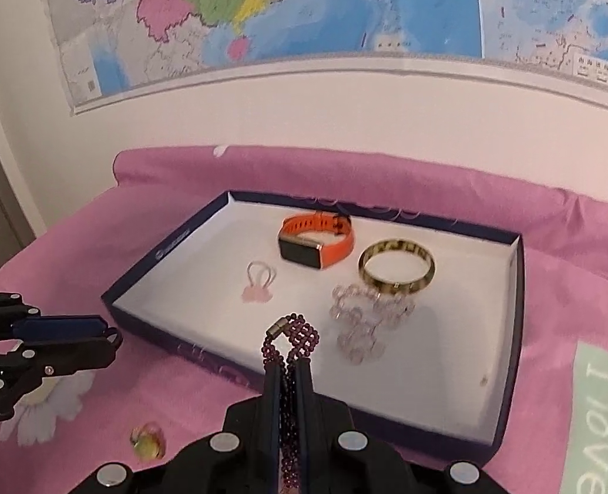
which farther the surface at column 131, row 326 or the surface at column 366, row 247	the surface at column 366, row 247
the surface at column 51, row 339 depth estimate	16.7cm
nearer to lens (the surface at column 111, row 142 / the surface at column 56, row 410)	the surface at column 56, row 410
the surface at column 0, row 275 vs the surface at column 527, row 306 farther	the surface at column 0, row 275
